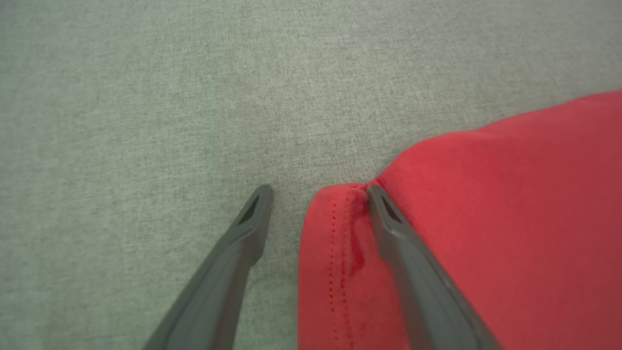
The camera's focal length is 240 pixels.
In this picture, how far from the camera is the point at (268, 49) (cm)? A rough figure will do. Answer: approximately 12cm
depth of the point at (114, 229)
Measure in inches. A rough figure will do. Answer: approximately 4in
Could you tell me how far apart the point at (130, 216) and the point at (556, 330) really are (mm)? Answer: approximately 179mm
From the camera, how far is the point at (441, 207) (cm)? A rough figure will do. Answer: approximately 10cm
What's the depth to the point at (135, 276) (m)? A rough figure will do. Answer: approximately 0.09m
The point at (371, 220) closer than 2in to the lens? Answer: no
